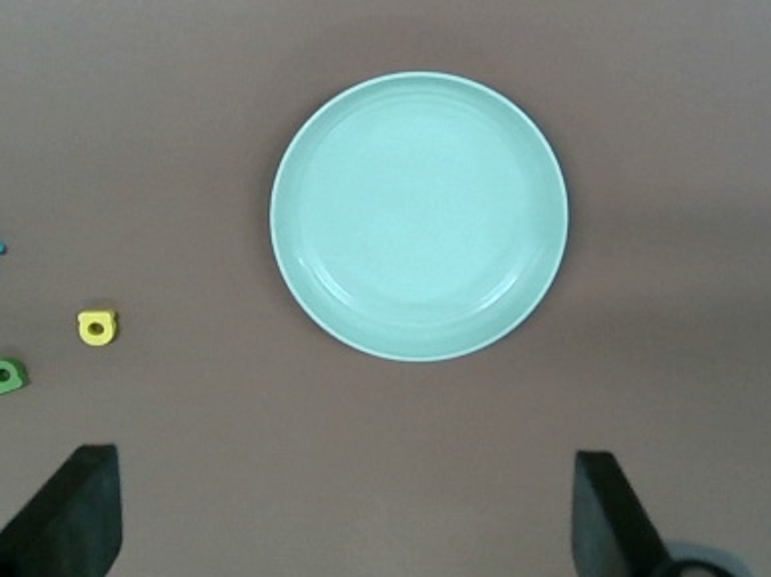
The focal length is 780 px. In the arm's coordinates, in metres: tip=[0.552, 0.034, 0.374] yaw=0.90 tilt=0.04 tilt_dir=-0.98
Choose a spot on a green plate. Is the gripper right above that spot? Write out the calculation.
Green plate: pixel (418, 218)
Going straight down, the gripper lands at: (390, 189)
Gap right in the image ≈ 0.019 m
Gap up in the image ≈ -0.021 m
Image right, in the arm's axes = (cos(yaw), sin(yaw)) = (cos(0.90), sin(0.90)) = (0.622, 0.783)
Image up, in the arm's axes = (-sin(yaw), cos(yaw)) = (-0.783, 0.622)
Move = gap right * image right + gap up * image up = 0.019 * (0.622, 0.783) + (-0.021) * (-0.783, 0.622) = (0.028, 0.002) m
Target = tip + move = (0.552, 0.034) + (0.028, 0.002) = (0.580, 0.036) m
Length of the move = sqrt(0.028^2 + 0.002^2) = 0.028 m
Lined up (within 0.02 m)? 0.028 >= 0.02, so no
